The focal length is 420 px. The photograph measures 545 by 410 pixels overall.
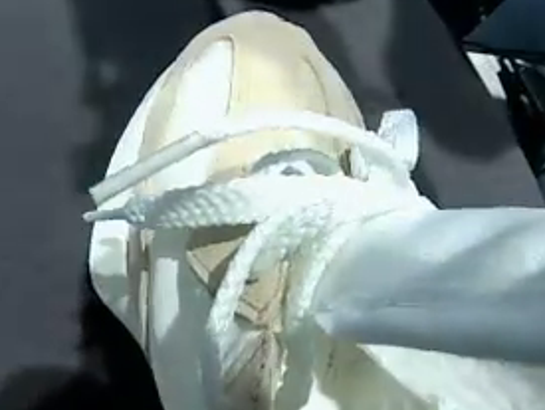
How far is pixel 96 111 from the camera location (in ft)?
0.739

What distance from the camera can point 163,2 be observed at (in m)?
0.276

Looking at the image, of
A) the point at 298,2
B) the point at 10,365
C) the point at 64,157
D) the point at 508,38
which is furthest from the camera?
the point at 508,38

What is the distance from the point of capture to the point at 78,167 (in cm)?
20.9

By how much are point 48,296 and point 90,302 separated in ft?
0.071

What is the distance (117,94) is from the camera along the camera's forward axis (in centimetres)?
23.4

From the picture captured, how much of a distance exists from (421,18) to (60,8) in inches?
12.78

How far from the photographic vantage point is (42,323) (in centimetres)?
17.3

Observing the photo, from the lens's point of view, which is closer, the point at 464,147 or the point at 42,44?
the point at 42,44

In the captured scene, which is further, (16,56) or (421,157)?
(421,157)

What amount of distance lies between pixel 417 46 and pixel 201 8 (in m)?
0.194

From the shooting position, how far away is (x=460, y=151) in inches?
12.52

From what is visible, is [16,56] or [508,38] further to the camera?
[508,38]

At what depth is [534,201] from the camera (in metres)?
0.339

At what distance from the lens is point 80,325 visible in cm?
17.9

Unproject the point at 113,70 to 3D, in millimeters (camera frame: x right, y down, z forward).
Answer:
(-94, -88, 240)

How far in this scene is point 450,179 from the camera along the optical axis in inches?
11.83

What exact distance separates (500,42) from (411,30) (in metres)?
0.822

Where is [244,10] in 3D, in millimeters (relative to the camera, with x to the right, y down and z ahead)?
(-17, -150, 297)

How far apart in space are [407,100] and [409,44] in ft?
0.247

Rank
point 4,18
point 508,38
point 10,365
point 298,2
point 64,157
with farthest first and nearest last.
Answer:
point 508,38 → point 298,2 → point 4,18 → point 64,157 → point 10,365

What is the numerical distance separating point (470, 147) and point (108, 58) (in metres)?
0.281

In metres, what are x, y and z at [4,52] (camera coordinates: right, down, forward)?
(-0.166, -0.111, 0.222)
